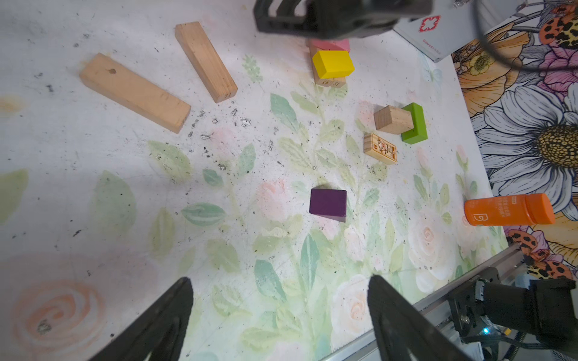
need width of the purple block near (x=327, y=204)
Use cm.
I'd put it at 4.2 cm.

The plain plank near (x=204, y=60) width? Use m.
Approximately 0.028 m.

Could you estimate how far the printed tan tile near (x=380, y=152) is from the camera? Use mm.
It's roughly 310 mm from the lens.

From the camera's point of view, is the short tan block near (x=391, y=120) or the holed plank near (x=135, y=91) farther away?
the short tan block

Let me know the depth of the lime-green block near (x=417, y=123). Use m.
Its depth is about 0.355 m.

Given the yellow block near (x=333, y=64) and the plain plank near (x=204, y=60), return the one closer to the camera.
Going with the plain plank.

